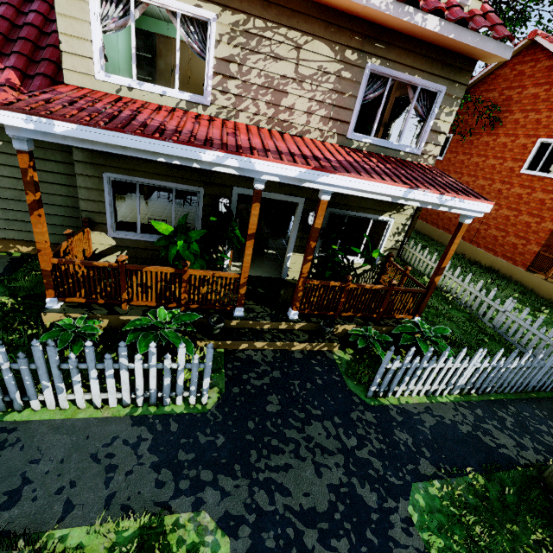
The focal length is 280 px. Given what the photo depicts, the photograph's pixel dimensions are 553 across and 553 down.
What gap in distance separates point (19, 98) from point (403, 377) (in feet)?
25.3

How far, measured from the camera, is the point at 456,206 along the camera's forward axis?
5.29m

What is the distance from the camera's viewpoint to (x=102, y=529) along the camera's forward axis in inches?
112

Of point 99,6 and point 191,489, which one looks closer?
point 191,489

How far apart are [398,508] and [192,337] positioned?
418 cm

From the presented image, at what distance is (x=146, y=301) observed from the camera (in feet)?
17.3

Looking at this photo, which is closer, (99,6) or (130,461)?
(130,461)

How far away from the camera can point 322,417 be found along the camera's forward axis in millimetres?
4555

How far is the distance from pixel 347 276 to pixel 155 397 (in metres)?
4.18

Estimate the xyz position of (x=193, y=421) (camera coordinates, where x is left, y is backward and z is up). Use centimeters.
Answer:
(122, -408, -213)

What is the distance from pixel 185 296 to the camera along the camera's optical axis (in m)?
5.36

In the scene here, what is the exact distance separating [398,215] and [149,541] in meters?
7.85

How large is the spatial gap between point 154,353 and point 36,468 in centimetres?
173

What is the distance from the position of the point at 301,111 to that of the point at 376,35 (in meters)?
1.93

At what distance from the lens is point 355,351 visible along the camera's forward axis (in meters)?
6.13

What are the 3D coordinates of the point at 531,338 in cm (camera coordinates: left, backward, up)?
(-752, -814, -182)

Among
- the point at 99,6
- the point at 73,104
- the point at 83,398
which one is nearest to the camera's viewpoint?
the point at 83,398

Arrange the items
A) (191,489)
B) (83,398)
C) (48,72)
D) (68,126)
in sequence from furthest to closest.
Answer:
1. (48,72)
2. (83,398)
3. (68,126)
4. (191,489)

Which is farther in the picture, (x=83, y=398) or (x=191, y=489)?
(x=83, y=398)

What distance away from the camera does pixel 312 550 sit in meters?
3.05

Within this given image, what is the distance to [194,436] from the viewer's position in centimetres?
388

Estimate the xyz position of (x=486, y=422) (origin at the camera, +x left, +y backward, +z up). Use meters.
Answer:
(-3.91, -5.14, -2.72)

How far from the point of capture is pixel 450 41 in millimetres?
5438
